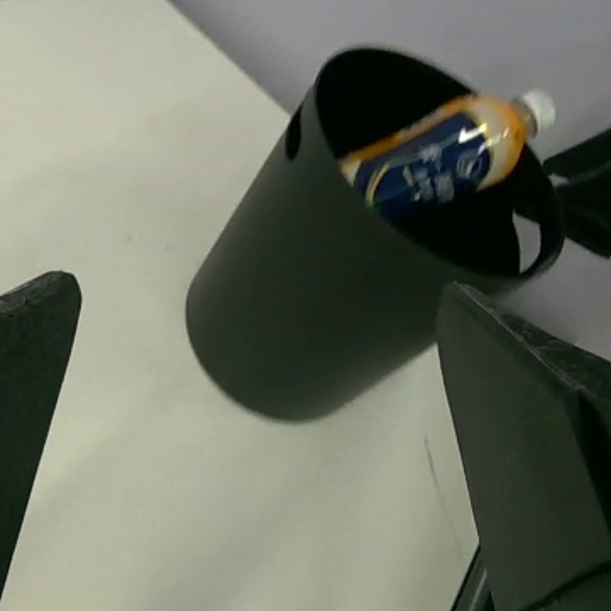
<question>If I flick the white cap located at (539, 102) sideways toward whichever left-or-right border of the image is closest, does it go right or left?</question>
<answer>right</answer>
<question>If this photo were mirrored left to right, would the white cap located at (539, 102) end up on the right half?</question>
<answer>no</answer>
